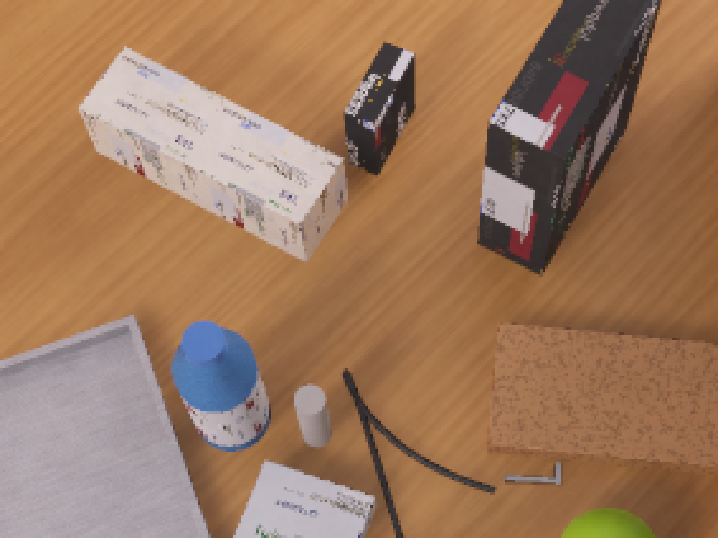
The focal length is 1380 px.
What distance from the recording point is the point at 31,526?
1071 millimetres

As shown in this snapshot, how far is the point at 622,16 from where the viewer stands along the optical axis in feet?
3.294

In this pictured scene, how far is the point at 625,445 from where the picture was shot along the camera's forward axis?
1.056 metres

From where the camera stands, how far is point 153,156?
3.735ft
